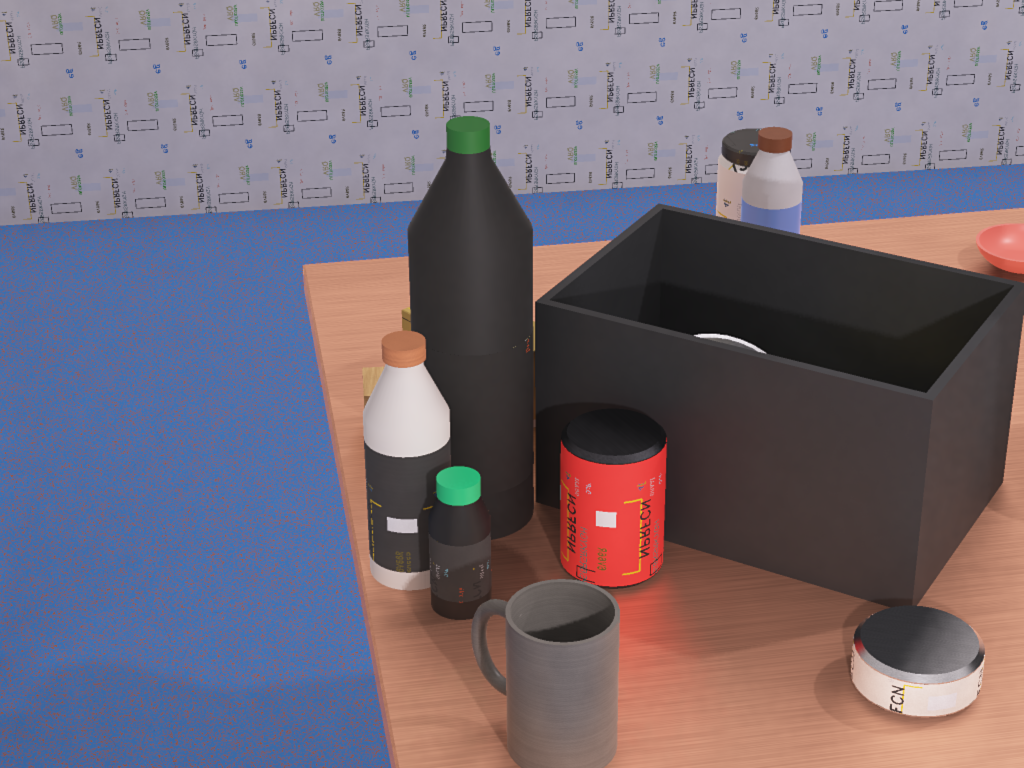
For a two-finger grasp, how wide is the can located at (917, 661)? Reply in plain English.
My estimate is 0.08 m.

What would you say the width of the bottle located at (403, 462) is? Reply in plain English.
Roughly 0.06 m.

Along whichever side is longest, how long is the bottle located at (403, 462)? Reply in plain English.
close to 0.19 m

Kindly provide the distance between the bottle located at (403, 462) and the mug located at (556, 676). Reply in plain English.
Somewhere around 0.23 m.

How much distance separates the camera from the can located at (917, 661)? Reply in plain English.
The can located at (917, 661) sits about 1.34 m away.

